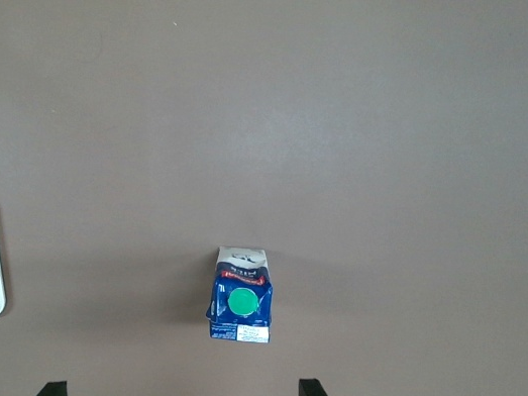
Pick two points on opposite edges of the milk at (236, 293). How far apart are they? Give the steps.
Real size: about 7.0 cm
Opposite edges: (212, 292), (271, 296)
Size in pixels = sqrt((271 - 212)^2 + (296 - 292)^2) = 59 px
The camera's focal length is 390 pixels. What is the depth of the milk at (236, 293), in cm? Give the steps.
Depth = focal length * real size / size in pixels = 390 * 7.0 / 59 = 46.3 cm
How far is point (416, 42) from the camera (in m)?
0.60
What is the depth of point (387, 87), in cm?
60.9
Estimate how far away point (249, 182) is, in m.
0.64
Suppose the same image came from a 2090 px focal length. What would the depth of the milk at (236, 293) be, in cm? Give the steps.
Depth = focal length * real size / size in pixels = 2090 * 7.0 / 59 = 248.0 cm
